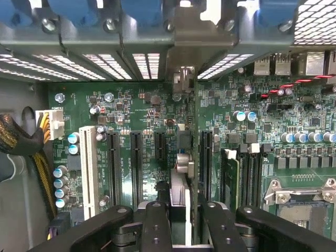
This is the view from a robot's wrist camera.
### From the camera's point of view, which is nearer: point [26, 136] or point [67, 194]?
point [26, 136]

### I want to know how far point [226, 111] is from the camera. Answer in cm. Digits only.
18.4

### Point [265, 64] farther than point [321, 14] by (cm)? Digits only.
6.9

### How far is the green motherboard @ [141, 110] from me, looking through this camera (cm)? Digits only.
18.1

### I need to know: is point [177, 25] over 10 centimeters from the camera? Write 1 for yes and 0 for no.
0

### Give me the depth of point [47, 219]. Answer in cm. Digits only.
18.2

